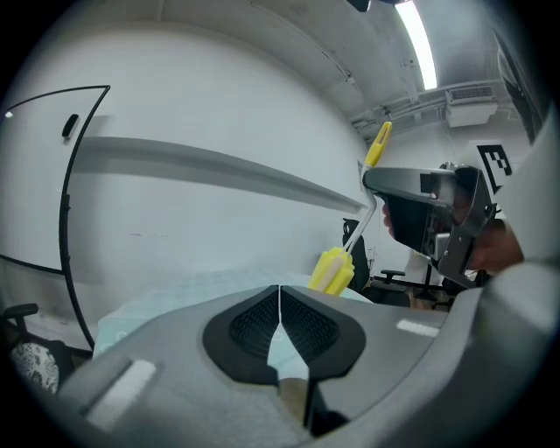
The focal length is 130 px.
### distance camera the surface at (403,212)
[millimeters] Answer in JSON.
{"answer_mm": 133}

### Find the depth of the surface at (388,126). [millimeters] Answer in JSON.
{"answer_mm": 133}

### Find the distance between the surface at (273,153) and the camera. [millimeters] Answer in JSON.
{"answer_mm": 1004}

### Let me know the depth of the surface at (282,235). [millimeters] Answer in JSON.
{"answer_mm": 1222}

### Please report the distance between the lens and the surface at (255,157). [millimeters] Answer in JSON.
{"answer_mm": 905}

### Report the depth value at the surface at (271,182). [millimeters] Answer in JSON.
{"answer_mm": 1181}

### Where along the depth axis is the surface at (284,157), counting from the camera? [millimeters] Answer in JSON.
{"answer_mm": 1073}

